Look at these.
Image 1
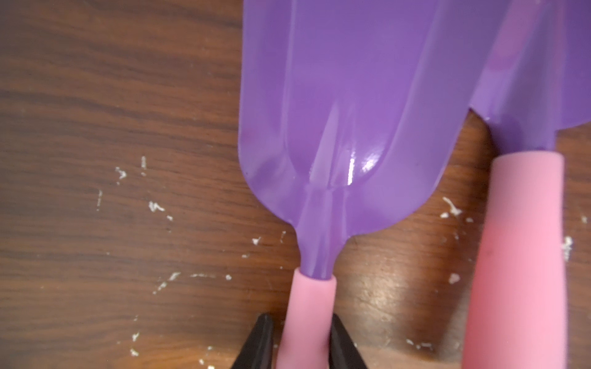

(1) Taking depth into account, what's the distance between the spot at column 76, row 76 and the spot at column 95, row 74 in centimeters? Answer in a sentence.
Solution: The distance separating the spot at column 76, row 76 and the spot at column 95, row 74 is roughly 0.8 cm.
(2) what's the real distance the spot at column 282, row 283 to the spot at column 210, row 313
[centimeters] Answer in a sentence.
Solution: Taking depth into account, the spot at column 282, row 283 and the spot at column 210, row 313 are 3.6 cm apart.
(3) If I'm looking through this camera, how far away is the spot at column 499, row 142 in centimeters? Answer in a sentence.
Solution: Along the camera's viewing axis, the spot at column 499, row 142 is 7.8 cm out.
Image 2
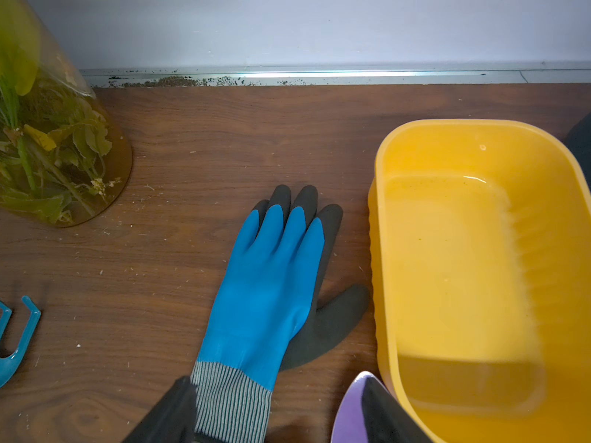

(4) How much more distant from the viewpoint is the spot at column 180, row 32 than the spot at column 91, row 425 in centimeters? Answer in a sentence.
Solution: Behind the spot at column 91, row 425, at a greater camera distance, sits the spot at column 180, row 32, by 13.4 cm.
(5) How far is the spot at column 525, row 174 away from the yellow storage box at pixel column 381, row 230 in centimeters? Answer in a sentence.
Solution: A straight line from the spot at column 525, row 174 to the yellow storage box at pixel column 381, row 230 would be 16.9 cm long.
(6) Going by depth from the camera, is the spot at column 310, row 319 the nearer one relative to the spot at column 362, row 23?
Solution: yep
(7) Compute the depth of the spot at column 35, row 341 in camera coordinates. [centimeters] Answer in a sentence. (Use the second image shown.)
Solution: In camera coordinates, the spot at column 35, row 341 has a depth of 22.4 cm.
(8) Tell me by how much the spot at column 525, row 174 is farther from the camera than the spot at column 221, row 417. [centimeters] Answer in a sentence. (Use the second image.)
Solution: Compared with the spot at column 221, row 417, the spot at column 525, row 174 is farther from the lens by 6.6 cm.
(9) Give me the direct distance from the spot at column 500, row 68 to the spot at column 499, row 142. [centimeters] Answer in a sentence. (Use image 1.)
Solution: As the crow flies, the spot at column 500, row 68 to the spot at column 499, row 142 is 2.5 cm.
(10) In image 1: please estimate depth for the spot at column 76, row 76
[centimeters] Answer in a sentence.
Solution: The z-distance from the camera to the spot at column 76, row 76 is 8.1 cm.
